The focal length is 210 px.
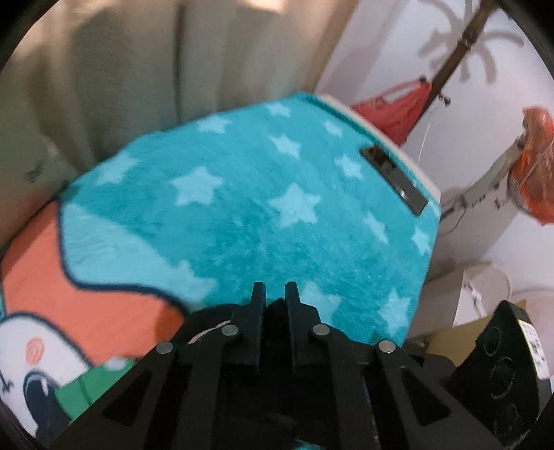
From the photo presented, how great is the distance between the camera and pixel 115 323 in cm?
12.8

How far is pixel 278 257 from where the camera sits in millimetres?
201

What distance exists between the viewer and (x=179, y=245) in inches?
7.03

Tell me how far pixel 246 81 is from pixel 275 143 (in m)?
0.154

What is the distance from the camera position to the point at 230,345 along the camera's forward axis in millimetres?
73

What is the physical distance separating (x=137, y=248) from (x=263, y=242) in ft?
0.395

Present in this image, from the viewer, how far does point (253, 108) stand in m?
0.318

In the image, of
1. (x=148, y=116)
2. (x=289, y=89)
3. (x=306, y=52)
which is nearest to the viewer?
(x=148, y=116)

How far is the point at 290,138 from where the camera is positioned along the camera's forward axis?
298 mm

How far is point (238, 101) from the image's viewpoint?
334 mm

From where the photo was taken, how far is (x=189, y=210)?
0.646ft

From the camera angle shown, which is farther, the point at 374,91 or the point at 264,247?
the point at 374,91

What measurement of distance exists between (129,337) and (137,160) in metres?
0.191

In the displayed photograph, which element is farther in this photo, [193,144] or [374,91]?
[374,91]

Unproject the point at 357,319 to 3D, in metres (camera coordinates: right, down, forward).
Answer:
(0.082, 0.086, 0.191)

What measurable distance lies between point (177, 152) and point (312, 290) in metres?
0.217

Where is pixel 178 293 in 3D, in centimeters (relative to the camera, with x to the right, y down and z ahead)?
(-8.0, 5.0, 16.0)

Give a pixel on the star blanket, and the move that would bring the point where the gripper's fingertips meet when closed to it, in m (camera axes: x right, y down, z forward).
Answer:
(249, 208), offset (-0.026, -0.061, 0.087)
